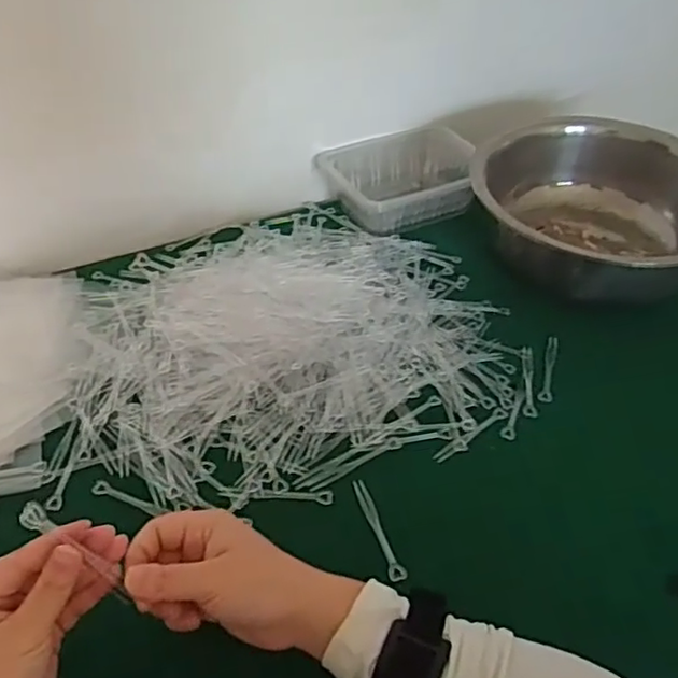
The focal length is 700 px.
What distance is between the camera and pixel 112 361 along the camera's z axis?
2.019 feet

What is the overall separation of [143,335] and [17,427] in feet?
0.434

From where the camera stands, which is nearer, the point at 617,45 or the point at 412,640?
the point at 412,640

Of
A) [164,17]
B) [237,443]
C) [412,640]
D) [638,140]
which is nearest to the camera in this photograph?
[412,640]

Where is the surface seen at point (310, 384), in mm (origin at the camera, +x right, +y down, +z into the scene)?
(-24, 39, 596)

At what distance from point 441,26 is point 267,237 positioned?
0.653 metres

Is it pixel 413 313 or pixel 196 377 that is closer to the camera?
pixel 196 377

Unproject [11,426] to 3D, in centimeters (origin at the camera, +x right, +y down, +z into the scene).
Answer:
(-26.3, 7.0, 56.1)

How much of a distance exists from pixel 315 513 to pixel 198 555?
0.119m

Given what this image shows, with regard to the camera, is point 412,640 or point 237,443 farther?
point 237,443

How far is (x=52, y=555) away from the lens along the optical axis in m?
0.379

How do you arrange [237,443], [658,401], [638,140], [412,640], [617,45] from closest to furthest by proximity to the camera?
[412,640]
[237,443]
[658,401]
[638,140]
[617,45]

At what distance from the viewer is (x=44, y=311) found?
64.9cm

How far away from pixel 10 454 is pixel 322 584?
11.25 inches

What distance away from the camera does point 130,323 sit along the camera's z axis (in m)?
0.640

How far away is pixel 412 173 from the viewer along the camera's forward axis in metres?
0.856

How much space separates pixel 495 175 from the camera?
0.740 metres

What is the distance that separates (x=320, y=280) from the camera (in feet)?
2.090

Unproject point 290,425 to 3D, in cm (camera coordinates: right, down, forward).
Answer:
(-4.0, 7.1, 57.2)

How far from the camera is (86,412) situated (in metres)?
0.580

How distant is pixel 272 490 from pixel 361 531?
75mm

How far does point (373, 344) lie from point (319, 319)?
0.057 m

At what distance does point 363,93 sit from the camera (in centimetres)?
122.0
